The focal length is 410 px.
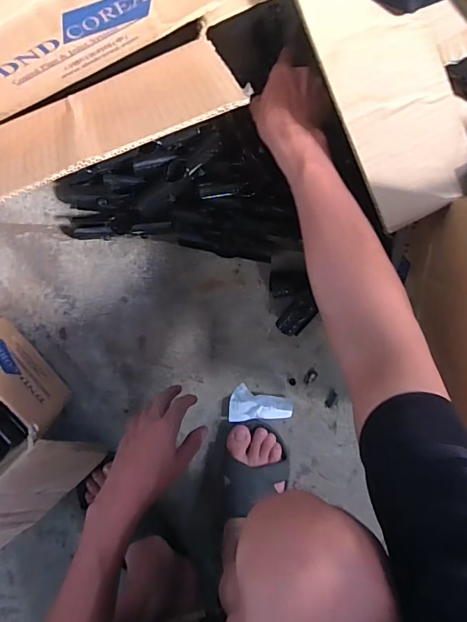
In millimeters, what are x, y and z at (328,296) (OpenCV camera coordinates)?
(90, -14, 390)

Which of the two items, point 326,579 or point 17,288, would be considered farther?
point 17,288

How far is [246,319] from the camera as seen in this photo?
0.602m

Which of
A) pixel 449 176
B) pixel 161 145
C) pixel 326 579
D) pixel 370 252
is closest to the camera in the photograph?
pixel 326 579

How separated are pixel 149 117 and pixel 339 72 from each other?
187mm

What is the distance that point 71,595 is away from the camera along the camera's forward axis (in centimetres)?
37.5

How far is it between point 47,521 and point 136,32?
0.685 m

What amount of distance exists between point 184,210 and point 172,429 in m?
0.279

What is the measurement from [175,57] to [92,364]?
41.5 centimetres

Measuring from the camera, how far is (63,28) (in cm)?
33.7

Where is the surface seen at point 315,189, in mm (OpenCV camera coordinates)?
(81, -119, 404)

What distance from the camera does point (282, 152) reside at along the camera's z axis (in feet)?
1.415

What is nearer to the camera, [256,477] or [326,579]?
[326,579]

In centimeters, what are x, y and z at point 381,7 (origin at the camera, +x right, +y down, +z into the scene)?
(14.1, -29.0, 39.3)

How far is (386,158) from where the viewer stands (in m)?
0.407

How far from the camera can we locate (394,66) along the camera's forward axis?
0.406 metres

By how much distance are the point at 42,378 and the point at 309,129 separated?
18.14 inches

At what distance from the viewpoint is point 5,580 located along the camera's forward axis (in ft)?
2.123

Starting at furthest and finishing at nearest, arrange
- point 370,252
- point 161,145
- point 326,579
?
point 161,145, point 370,252, point 326,579

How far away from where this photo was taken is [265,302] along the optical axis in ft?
1.968

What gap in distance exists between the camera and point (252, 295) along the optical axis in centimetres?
59.8

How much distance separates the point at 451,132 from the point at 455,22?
0.112 meters

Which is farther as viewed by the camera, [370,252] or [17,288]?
[17,288]
